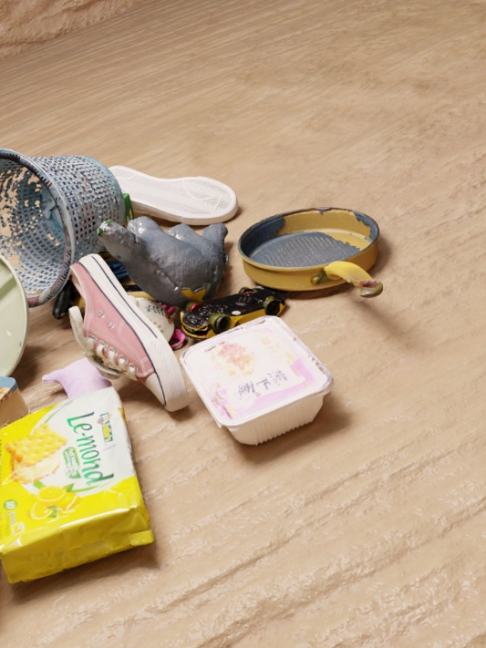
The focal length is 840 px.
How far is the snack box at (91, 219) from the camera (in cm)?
139.4
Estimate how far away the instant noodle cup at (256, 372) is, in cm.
97.1
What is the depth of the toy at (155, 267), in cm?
116.5
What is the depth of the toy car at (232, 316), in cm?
112.0
